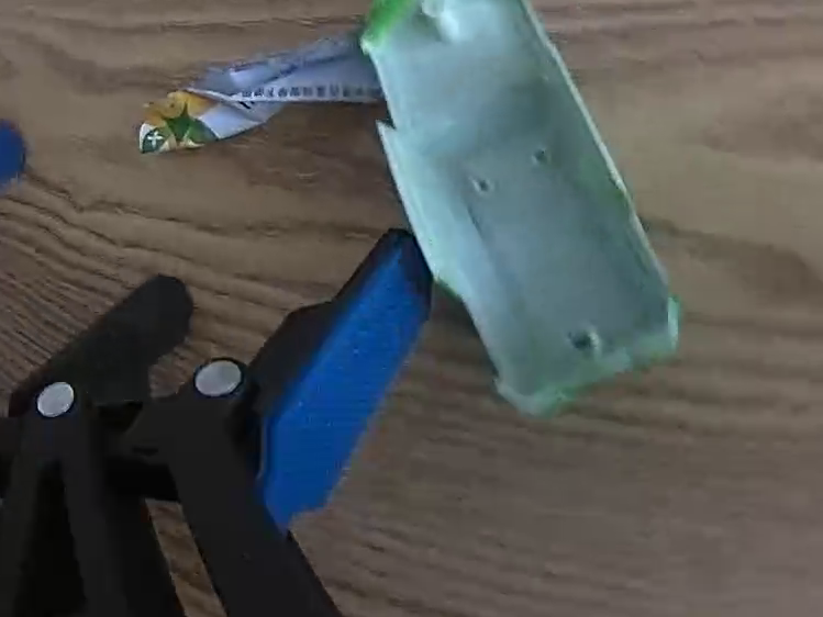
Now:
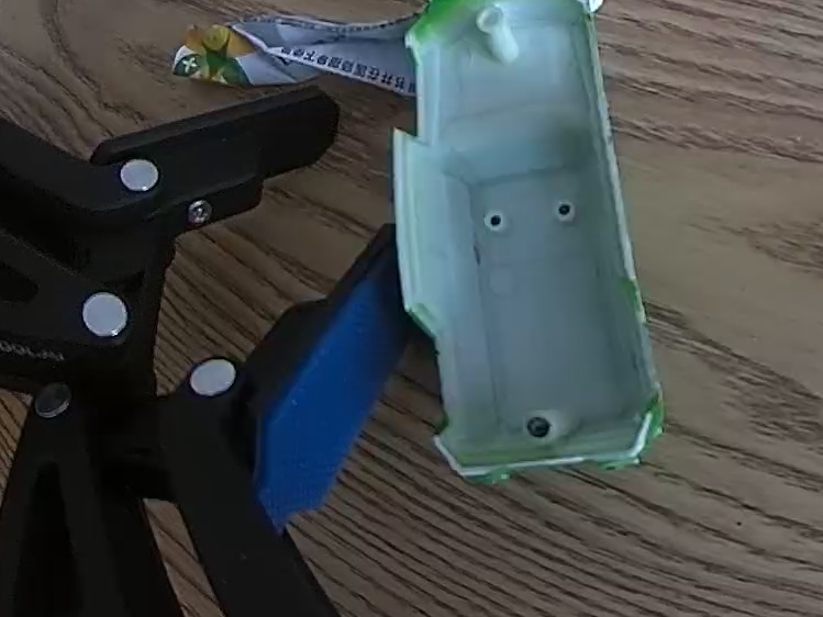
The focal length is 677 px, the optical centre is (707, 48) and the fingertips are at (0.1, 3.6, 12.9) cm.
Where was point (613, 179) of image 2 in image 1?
[585, 116]
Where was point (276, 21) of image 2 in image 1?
[227, 71]
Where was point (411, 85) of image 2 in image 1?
[372, 89]
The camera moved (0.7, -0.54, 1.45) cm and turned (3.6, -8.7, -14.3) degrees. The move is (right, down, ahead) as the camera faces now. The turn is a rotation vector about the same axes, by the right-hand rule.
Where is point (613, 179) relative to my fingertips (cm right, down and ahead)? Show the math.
Match in image 1: (585, 116)
Lens distortion: small
Without the rotation = (585, 116) rotated by (-3.6, 8.7, 14.3) degrees = (670, 138)
Shift in x = 670 - 613 = 57 px
Pixels from centre = 670 - 707 = -37 px
Depth = (focal length * move right - pixels from centre * move ahead) / shift = (677 * 0.7 - (-37) * 1.45) / 57 = (473.9 - (-53.65)) / 57 = 527.55 / 57 = 9.3 cm
Right of the camera = (x - centre x) * depth / focal length = (613 - 707) * 9.3 / 677 = -1.3 cm
Down from the camera = (y - centre y) * depth / focal length = (179 - 48) * 9.3 / 677 = 1.8 cm
From the fingertips = (right, down, depth) - fingertips = (-1.3, 1.8, 9.3) - (0.1, 3.6, 12.9) = (-1.4, -1.8, -3.6) cm
Between the fingers? no
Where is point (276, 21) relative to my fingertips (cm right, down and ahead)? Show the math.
Match in image 1: (227, 71)
Lens distortion: too large to triangulate
Estimated depth: about 13.3 cm
Right of the camera: about -9.9 cm
Down from the camera: about -0.6 cm
From the fingertips = (right, down, depth) - fingertips = (-9.9, -0.6, 13.3) - (0.1, 3.6, 12.9) = (-10.0, -4.2, 0.4) cm
Between the fingers? no
